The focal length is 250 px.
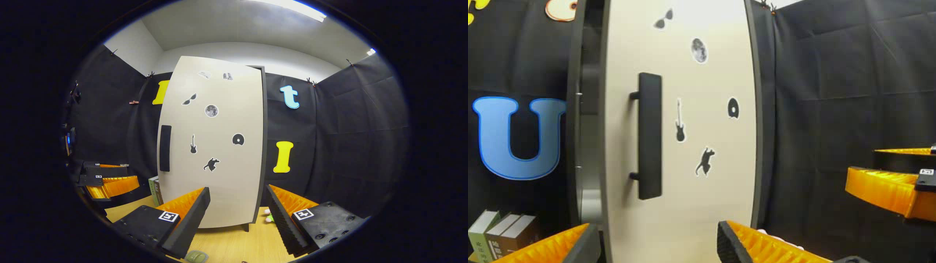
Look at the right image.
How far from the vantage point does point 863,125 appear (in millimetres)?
984

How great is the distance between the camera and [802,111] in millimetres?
1248

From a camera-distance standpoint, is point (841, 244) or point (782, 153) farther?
point (782, 153)

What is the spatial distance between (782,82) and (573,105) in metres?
1.216

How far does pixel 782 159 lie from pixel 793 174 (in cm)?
11.5

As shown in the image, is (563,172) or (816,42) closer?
(563,172)

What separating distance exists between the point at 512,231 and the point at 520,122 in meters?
0.442

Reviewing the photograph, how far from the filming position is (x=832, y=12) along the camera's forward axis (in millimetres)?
1088

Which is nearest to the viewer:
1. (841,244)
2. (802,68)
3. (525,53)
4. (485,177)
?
(485,177)

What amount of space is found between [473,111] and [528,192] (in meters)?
0.365

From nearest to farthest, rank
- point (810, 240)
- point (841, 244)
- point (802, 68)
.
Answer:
1. point (841, 244)
2. point (810, 240)
3. point (802, 68)

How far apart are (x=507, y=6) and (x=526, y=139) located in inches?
23.07

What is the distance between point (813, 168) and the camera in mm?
1160

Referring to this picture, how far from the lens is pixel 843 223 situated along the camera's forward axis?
98.7cm

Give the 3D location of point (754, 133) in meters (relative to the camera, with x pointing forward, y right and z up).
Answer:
(0.519, 0.111, -0.007)

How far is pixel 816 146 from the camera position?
1.163m

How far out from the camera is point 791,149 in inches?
50.07

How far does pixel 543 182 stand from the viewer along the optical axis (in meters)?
0.702

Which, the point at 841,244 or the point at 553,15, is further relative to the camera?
the point at 841,244

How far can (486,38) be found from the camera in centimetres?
56.9

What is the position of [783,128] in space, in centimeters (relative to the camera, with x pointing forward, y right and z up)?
(132.4, 44.8, 1.1)

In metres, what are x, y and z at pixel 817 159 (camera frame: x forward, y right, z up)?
(1.152, 0.580, -0.168)

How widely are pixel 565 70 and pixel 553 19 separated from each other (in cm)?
23.9
